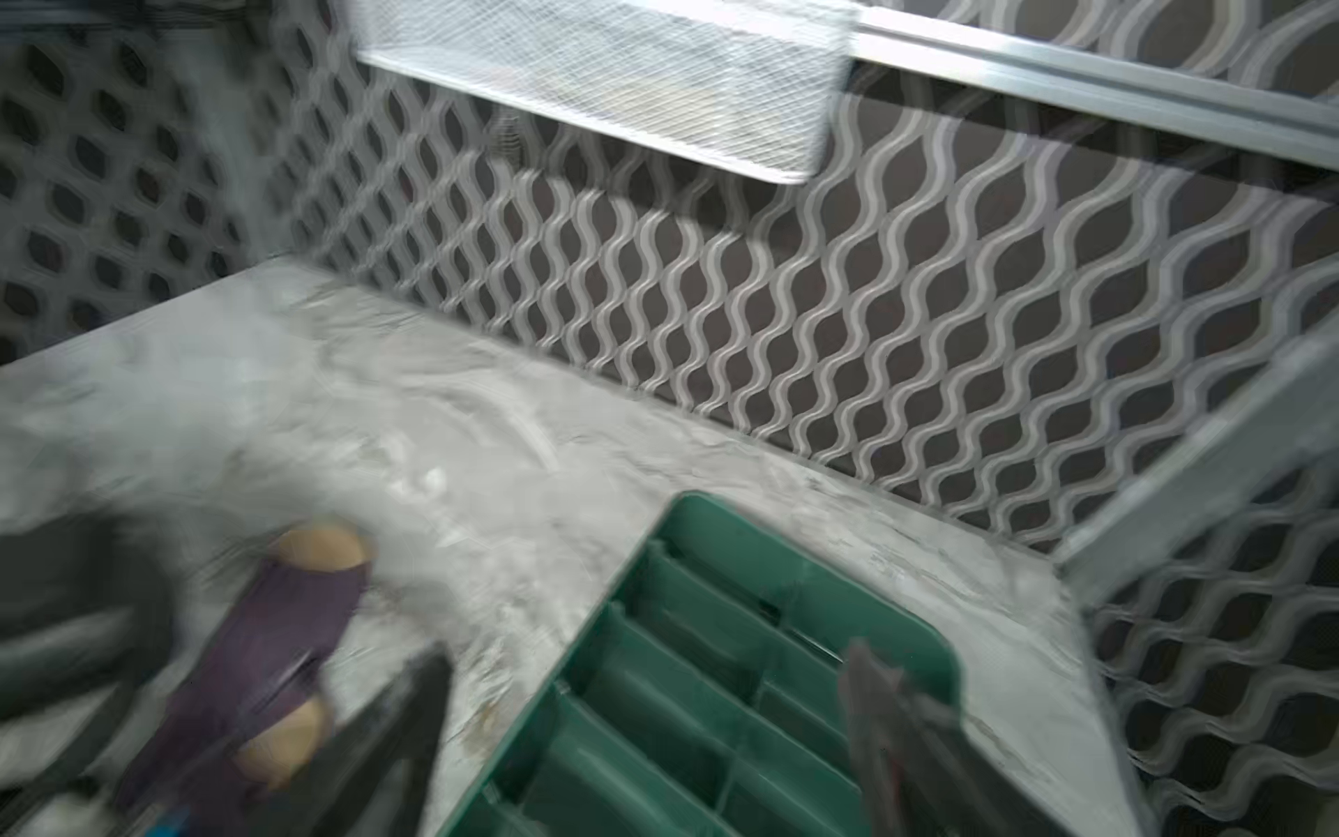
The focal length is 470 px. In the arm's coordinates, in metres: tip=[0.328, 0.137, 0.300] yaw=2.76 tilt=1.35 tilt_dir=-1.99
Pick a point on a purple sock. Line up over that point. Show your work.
Purple sock: pixel (275, 637)
Going straight down, the gripper lands: below the image
Offset right in the image ≈ -0.227 m
Offset up in the image ≈ 0.127 m
Image right, in the arm's axes = (cos(yaw), sin(yaw)) = (cos(2.76), sin(2.76)) = (-0.928, 0.372)
Image up, in the arm's axes = (-sin(yaw), cos(yaw)) = (-0.372, -0.928)
Move = offset right · image right + offset up · image up = -0.227 · (-0.928, 0.372) + 0.127 · (-0.372, -0.928) = (0.163, -0.202) m
Goal = tip + move = (0.328, 0.137) + (0.163, -0.202) = (0.491, -0.065) m
Distance to move = √(0.163² + (-0.202)²) = 0.260 m
Lined up to begin with (within 0.02 m)? 0.260 ≥ 0.02, so no
